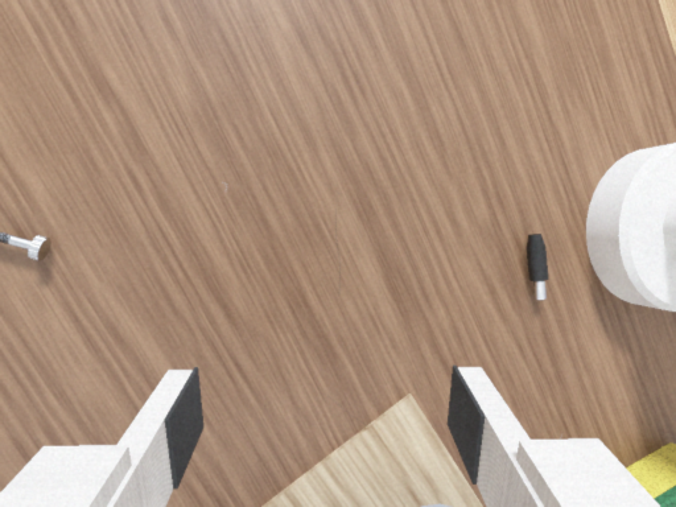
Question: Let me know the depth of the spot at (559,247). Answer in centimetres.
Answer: 21.7 cm.

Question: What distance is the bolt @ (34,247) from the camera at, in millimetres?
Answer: That's 152 mm.

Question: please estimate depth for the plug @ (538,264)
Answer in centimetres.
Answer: Approximately 20.5 cm.

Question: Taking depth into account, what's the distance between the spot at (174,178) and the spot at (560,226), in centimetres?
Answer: ~19.6 cm

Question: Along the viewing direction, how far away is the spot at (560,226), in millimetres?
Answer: Approximately 217 mm.

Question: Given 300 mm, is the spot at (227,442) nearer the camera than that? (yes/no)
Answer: Yes

